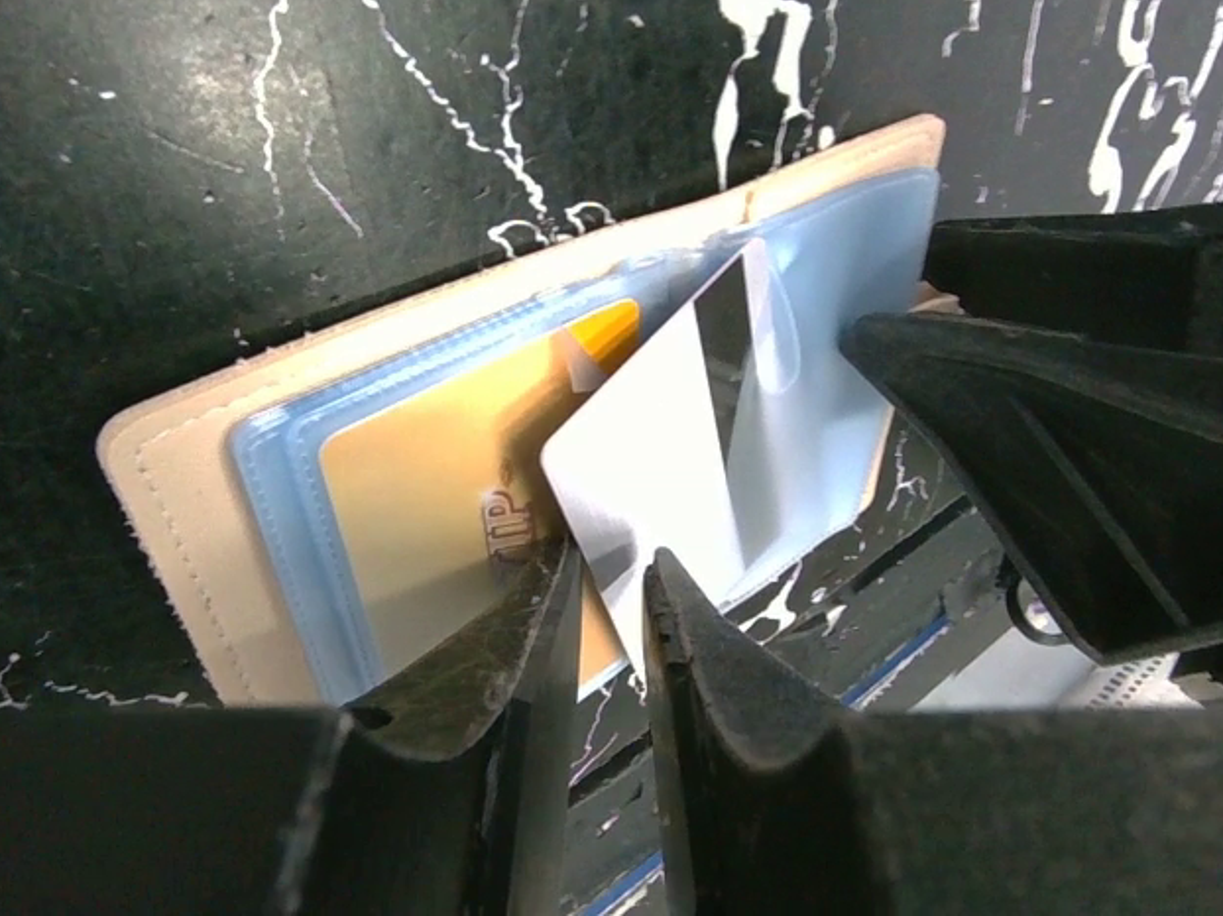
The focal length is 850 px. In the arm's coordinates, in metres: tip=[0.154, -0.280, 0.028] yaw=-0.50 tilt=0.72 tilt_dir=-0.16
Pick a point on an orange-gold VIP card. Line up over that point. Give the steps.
Orange-gold VIP card: pixel (406, 512)
Going straight down, the gripper lands at: (592, 541)
Error right in the image: about -0.032 m
Error up in the image: about 0.023 m
Image right, in the arm's axes = (cos(yaw), sin(yaw)) = (cos(-0.50), sin(-0.50)) = (0.878, -0.479)
Image up, in the arm's axes = (-sin(yaw), cos(yaw)) = (0.479, 0.878)
Move = error right * image right + error up * image up = -0.032 * (0.878, -0.479) + 0.023 * (0.479, 0.878) = (-0.017, 0.036) m
New position = tip + move = (0.154, -0.280) + (-0.017, 0.036) = (0.137, -0.244) m
Length of the move = sqrt((-0.017)^2 + 0.036^2) = 0.040 m
Lined up before moving (within 0.02 m)? 0.040 >= 0.02, so no
